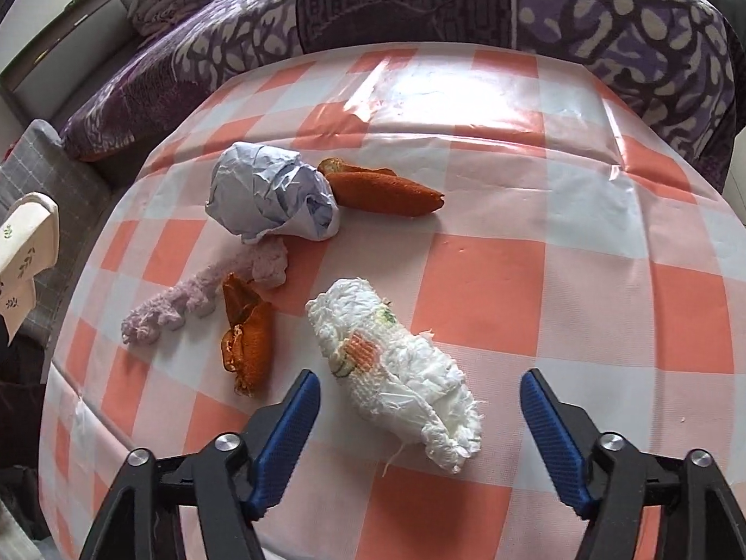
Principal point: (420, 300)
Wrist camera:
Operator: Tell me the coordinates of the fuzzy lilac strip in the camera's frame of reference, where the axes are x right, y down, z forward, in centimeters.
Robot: (-12.9, -0.1, 17.0)
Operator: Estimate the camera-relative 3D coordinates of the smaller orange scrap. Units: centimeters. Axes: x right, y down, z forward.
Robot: (-8.2, 2.2, 14.3)
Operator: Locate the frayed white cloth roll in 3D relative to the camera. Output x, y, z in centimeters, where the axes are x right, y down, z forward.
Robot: (-0.9, 2.6, 11.4)
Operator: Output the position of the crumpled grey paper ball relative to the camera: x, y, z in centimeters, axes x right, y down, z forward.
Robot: (-7.2, -4.6, 14.5)
